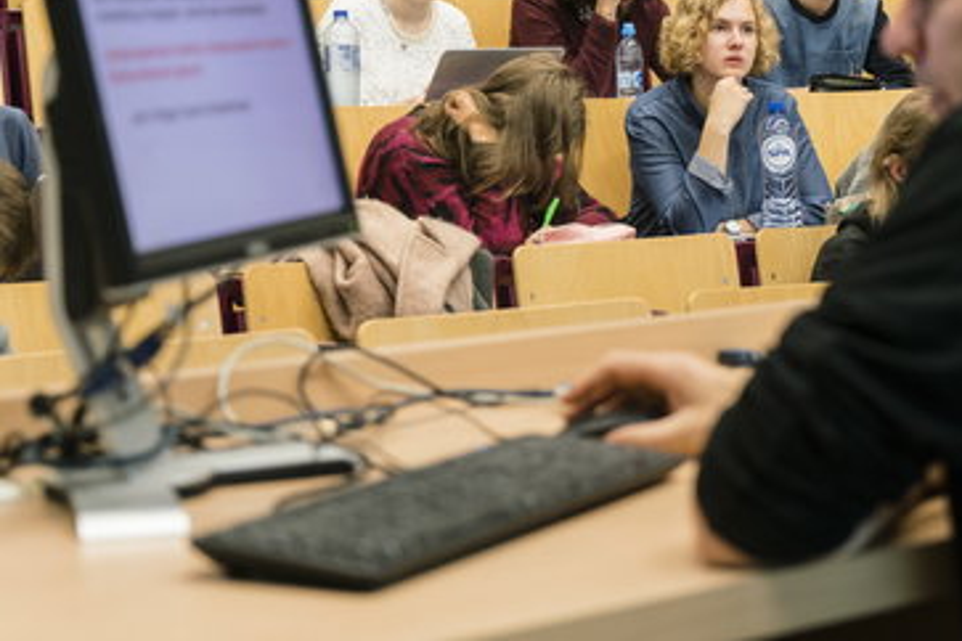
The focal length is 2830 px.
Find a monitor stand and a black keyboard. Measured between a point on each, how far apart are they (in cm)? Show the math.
Monitor stand: pixel (128, 406), depth: about 204.7 cm
Black keyboard: pixel (433, 512), depth: about 193.8 cm
Gap across the image: about 23.7 cm
Depth gap = 204.7 - 193.8 = 10.9 cm
Distance = sqrt(gap across the image^2 + depth gap^2) = sqrt(23.7^2 + 10.9^2) = 26.1 cm
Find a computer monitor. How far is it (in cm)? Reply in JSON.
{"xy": [170, 128], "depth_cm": 202.4}
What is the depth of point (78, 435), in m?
2.067
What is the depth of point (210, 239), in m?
2.038
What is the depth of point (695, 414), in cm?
211.3
